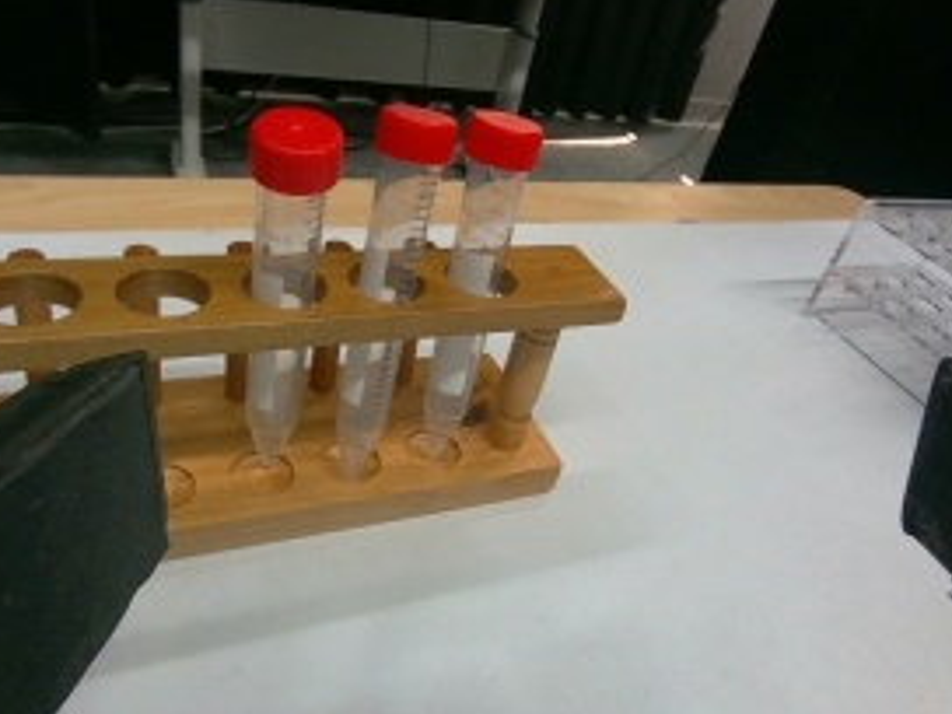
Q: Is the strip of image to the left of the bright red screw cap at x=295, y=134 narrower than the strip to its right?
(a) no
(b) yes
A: (b)
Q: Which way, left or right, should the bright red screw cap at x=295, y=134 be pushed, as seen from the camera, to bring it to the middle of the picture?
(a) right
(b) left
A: (a)
